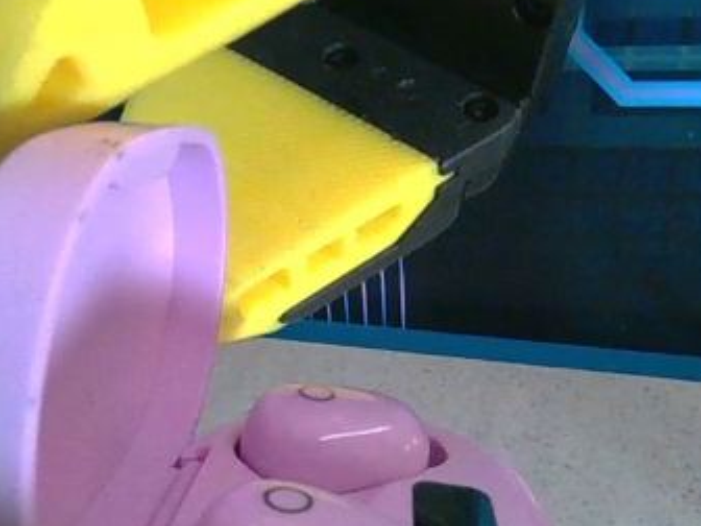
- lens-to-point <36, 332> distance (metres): 0.048
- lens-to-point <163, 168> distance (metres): 0.074
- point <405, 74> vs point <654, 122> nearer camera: point <405, 74>
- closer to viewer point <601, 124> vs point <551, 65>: point <551, 65>
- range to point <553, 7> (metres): 0.120
